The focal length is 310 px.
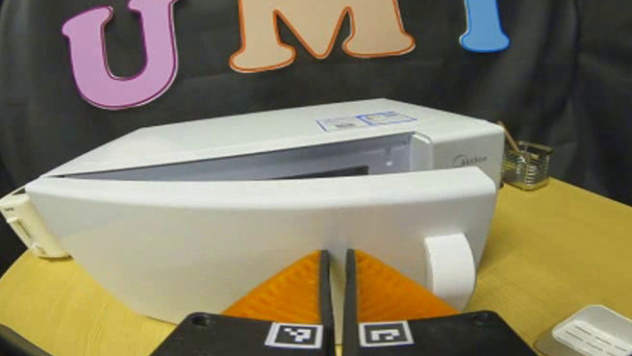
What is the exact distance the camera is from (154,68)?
1.621ft

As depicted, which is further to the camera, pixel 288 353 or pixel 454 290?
pixel 454 290

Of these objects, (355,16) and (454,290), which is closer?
(454,290)

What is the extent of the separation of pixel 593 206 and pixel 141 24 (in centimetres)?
94.7

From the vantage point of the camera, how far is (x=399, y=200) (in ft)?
0.437

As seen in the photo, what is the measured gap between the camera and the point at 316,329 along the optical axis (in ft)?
0.249

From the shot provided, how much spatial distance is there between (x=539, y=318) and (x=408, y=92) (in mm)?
501

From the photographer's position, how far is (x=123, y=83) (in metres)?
0.492

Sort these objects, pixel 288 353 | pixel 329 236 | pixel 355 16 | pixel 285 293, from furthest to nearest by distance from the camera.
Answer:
pixel 355 16
pixel 329 236
pixel 285 293
pixel 288 353

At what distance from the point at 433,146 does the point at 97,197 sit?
8.46 inches

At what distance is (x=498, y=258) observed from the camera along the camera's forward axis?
35.6 centimetres

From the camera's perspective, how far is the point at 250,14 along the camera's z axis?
471mm

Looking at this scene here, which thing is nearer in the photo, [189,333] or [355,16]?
[189,333]

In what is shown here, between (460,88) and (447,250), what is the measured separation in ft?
1.847

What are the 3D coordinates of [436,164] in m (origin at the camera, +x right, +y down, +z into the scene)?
(0.083, -0.009, 0.201)

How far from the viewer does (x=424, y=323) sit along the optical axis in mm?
74

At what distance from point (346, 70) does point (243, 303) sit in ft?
1.700

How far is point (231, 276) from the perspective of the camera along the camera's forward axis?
0.167 m

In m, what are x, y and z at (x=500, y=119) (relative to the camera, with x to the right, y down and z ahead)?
(0.434, -0.144, 0.617)

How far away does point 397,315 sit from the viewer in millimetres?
88

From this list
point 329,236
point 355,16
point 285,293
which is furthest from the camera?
point 355,16

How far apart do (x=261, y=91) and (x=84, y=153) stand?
42.4 centimetres

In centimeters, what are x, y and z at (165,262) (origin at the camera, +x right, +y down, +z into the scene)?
(-9.1, 6.1, 16.6)
